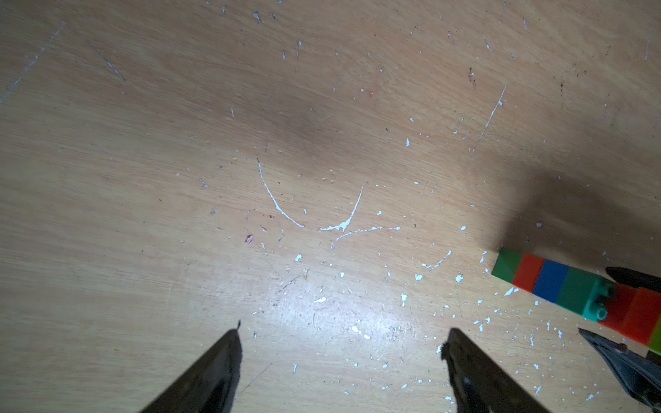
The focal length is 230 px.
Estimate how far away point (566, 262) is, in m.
0.29
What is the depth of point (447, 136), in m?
0.24
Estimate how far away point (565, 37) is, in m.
0.26
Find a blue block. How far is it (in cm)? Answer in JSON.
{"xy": [549, 283], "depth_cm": 19.8}
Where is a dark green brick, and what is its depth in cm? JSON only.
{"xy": [508, 261], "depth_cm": 25.2}
